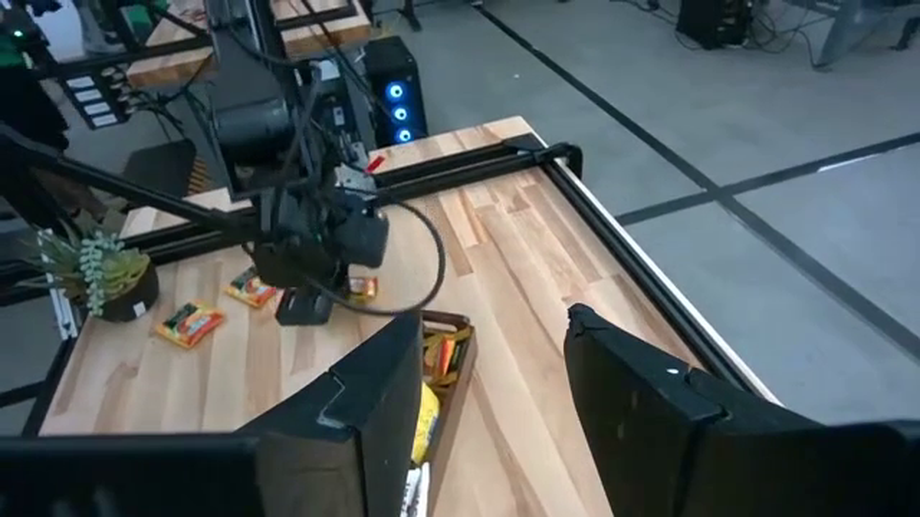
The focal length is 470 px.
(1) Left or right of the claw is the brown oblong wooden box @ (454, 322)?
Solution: Left
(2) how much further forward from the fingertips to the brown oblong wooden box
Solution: 35.3 centimetres
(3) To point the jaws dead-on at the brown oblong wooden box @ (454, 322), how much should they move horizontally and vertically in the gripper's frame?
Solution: 1.4 centimetres left, 19.1 centimetres down
